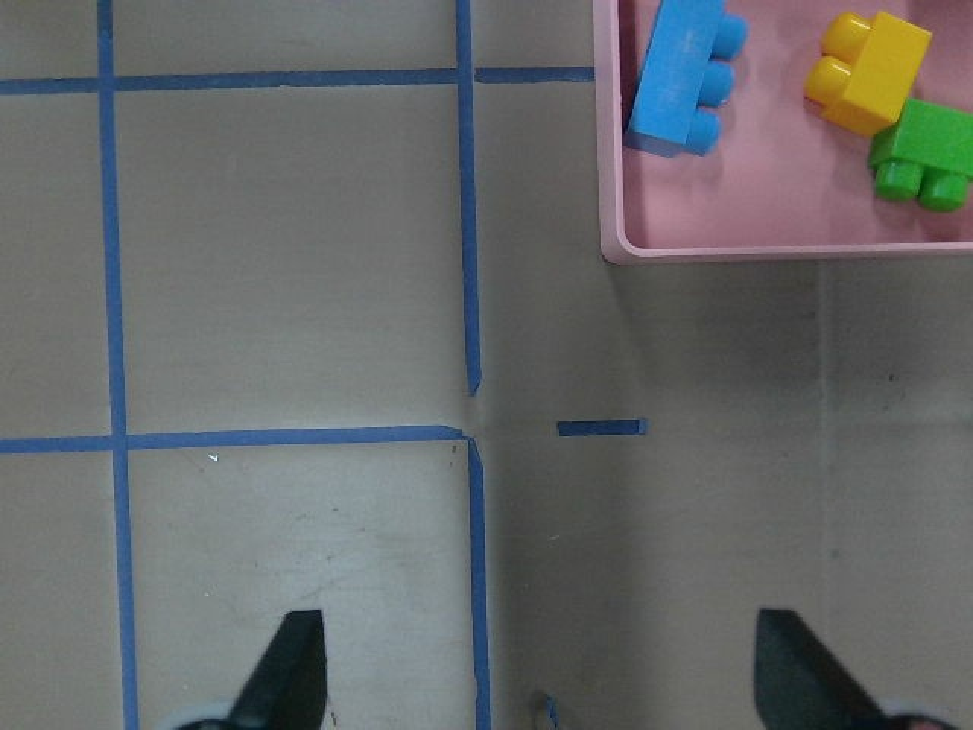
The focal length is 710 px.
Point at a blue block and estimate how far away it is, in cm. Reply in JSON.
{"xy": [687, 76], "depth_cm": 44.4}
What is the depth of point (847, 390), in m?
0.481
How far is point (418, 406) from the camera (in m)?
0.477
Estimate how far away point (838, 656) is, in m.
0.492
